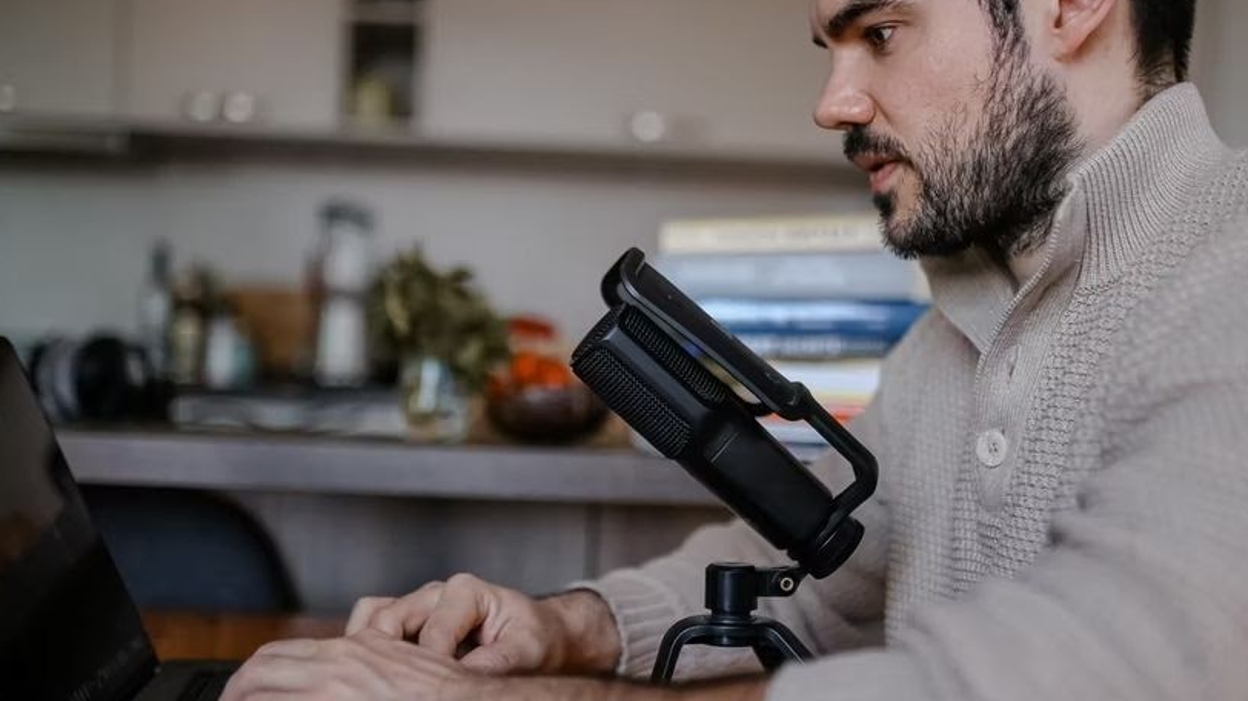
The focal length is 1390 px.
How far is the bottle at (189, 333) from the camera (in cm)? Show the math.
Endpoints: (194, 266), (182, 386)
Physical span ~ 28.4 cm
Span in the image = sqrt((194 - 182)**2 + (386 - 266)**2) = 121 px
Depth = focal length * physical span / span in the image = 1390 * 28.4 / 121 = 326.2 cm
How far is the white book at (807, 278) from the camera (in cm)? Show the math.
Endpoints: (663, 273), (924, 277)
Physical span ~ 32.4 cm
Span in the image = sqrt((924 - 663)**2 + (277 - 273)**2) = 261 px
Depth = focal length * physical span / span in the image = 1390 * 32.4 / 261 = 172.6 cm
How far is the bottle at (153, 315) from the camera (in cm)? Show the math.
Endpoints: (168, 243), (155, 371)
Physical span ~ 30.9 cm
Span in the image = sqrt((168 - 155)**2 + (371 - 243)**2) = 129 px
Depth = focal length * physical span / span in the image = 1390 * 30.9 / 129 = 333.0 cm
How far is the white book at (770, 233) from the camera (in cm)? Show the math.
Endpoints: (657, 237), (882, 233)
Physical span ~ 28.0 cm
Span in the image = sqrt((882 - 657)**2 + (237 - 233)**2) = 225 px
Depth = focal length * physical span / span in the image = 1390 * 28.0 / 225 = 173.0 cm
